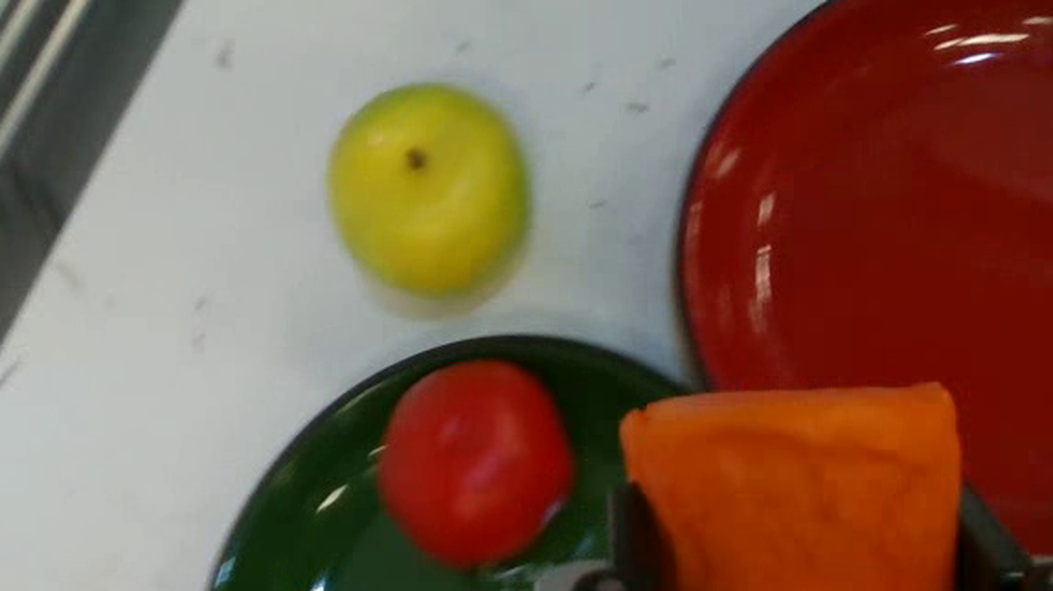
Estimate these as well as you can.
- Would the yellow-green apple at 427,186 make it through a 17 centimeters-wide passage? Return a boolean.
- true
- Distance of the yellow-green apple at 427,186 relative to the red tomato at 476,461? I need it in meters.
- 0.109 meters
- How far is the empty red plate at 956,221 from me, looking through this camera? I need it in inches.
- 17.0 inches
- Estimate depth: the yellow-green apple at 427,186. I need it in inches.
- 16.5 inches
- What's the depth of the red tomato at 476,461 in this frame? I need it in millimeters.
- 383 millimeters
